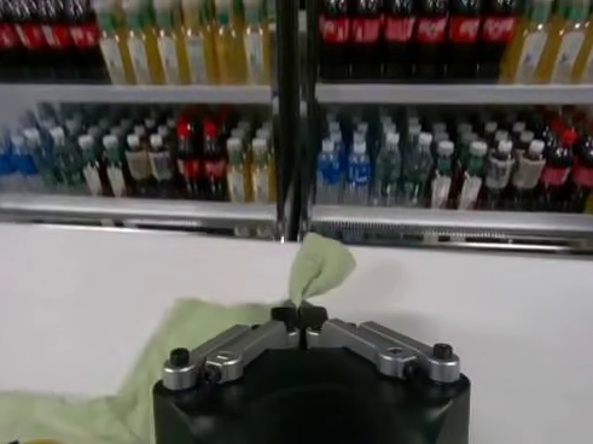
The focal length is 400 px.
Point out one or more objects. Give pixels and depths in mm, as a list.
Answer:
- white counter (44, 302): 287 mm
- green shirt (189, 332): 267 mm

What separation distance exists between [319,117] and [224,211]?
1.216ft

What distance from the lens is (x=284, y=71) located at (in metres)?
0.869

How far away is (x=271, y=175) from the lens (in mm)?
1108

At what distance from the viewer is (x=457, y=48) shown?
909mm

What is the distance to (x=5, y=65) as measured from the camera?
1030mm

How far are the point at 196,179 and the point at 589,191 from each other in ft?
3.440

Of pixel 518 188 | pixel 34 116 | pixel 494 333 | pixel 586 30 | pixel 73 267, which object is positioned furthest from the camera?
pixel 34 116

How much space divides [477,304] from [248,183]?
90.2 cm

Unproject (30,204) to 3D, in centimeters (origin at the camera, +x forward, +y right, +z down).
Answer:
(113.7, -78.1, -5.1)

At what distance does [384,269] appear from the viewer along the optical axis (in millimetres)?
308

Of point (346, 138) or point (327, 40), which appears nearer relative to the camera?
point (327, 40)

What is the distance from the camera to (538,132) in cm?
104.8

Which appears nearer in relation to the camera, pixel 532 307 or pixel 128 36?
pixel 532 307

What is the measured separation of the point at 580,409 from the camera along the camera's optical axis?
0.726ft

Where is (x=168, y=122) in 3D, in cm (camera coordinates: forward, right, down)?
(119.1, -39.0, -30.2)

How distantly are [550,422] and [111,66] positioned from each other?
1.110m

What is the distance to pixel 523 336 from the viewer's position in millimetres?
260
